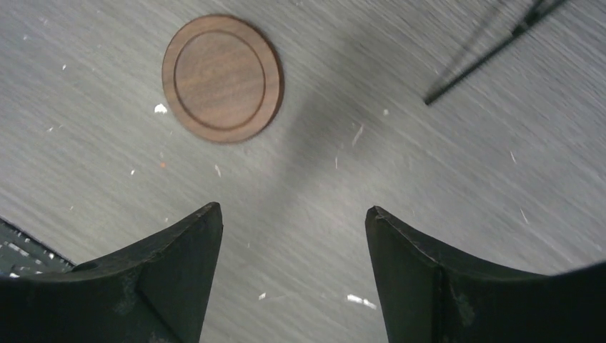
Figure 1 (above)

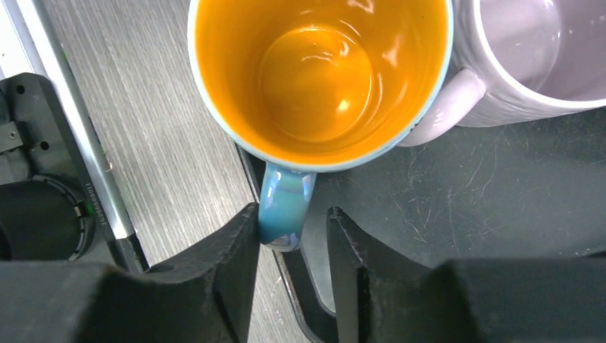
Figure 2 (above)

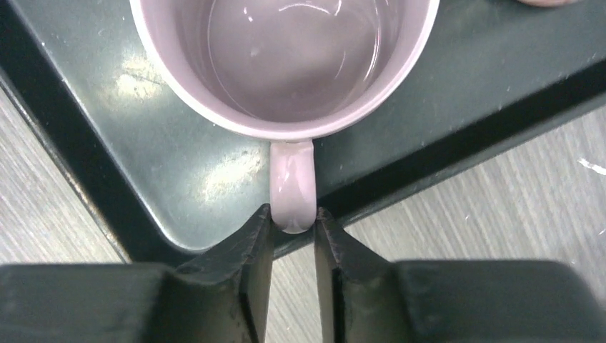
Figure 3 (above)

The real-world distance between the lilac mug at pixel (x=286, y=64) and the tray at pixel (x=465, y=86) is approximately 102 mm.
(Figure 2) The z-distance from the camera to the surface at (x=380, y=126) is 122 mm.
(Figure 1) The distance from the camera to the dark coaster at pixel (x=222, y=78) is 226 mm.
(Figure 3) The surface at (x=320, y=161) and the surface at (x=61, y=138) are 145 mm apart.
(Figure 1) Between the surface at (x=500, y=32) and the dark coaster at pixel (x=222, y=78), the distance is 188 mm.
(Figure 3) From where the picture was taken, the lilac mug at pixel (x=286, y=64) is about 173 mm away.
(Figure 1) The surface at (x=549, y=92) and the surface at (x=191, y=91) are 248 mm apart.
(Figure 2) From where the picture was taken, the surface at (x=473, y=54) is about 129 mm away.
